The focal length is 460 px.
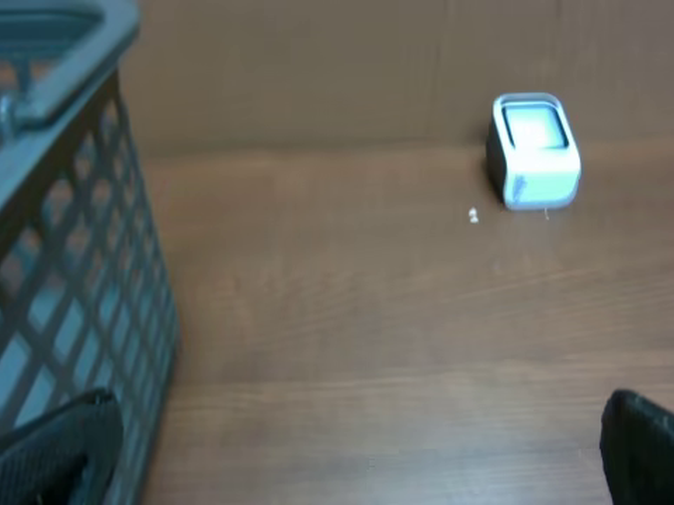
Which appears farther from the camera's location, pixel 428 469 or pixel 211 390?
pixel 211 390

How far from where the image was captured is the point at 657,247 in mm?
501

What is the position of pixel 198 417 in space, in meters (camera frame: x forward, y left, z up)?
(0.378, 0.113, -0.136)

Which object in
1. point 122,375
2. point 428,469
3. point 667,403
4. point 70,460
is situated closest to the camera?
point 70,460

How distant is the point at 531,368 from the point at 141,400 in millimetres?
316

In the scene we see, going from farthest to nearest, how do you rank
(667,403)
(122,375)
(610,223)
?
1. (610,223)
2. (667,403)
3. (122,375)

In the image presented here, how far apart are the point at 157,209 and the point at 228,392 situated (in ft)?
0.935

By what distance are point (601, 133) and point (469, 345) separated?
0.465m

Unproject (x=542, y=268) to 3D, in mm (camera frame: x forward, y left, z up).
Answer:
(484, -223, -18)

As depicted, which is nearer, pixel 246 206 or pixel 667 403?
pixel 667 403

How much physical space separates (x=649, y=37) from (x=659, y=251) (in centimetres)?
29.5

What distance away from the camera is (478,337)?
42.3 cm

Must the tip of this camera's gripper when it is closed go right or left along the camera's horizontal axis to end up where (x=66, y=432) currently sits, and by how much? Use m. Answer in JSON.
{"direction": "left", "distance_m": 0.049}

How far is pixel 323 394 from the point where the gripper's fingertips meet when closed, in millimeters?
306

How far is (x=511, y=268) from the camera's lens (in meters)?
0.486

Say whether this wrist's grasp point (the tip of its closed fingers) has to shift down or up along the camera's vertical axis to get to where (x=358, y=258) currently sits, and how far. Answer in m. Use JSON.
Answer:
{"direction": "up", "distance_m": 0.027}

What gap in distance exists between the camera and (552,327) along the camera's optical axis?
1.401 ft

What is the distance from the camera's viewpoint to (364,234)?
1.744 ft

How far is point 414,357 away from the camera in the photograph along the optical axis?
0.410 meters

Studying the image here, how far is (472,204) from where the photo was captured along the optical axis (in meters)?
0.566

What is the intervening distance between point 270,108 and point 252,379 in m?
0.400

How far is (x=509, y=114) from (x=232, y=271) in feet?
1.268

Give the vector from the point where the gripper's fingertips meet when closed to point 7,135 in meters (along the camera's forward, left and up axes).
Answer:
(0.076, 0.124, 0.077)

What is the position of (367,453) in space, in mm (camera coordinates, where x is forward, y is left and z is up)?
(350, -24, -156)

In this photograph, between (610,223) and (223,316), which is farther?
(610,223)

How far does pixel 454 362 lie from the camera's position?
1.328ft

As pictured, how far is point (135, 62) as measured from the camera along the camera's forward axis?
605 millimetres
